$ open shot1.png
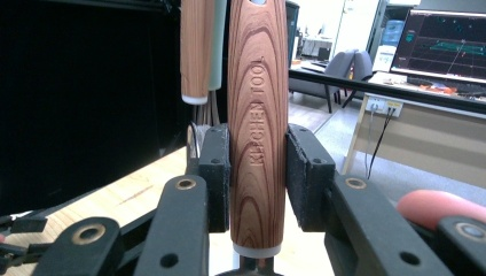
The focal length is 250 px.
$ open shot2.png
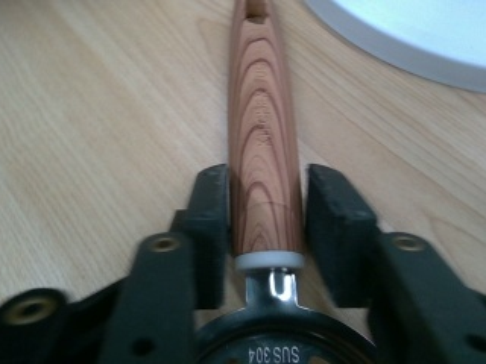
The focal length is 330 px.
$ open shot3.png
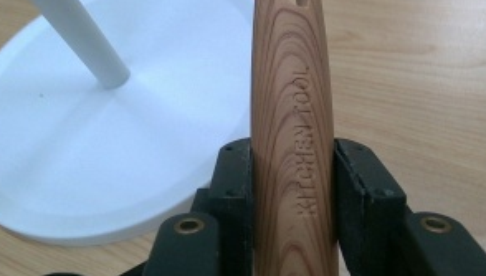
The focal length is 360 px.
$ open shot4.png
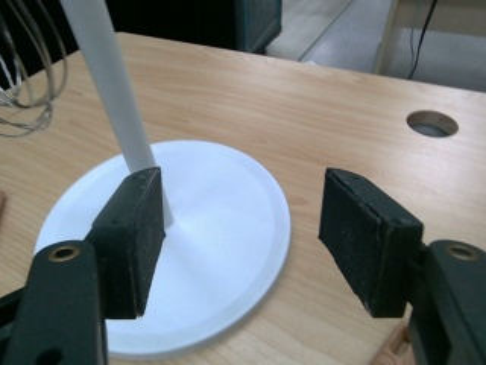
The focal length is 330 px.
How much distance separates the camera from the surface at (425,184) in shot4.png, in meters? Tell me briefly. 0.30 metres from the camera.
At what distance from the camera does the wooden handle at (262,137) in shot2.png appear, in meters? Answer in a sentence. It's roughly 0.09 metres from the lens.
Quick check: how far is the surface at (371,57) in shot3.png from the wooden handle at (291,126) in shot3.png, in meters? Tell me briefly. Around 0.15 metres.
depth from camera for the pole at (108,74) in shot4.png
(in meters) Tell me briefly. Roughly 0.17 metres from the viewpoint.
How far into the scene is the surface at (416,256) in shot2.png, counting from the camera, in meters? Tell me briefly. About 0.06 metres.
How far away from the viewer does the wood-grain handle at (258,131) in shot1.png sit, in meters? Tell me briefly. 0.10 metres from the camera.
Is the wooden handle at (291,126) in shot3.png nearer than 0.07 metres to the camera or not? Nope
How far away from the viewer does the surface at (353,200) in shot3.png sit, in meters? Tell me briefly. Estimated at 0.08 metres.
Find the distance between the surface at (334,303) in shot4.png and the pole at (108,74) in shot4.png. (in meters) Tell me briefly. ~0.20 metres
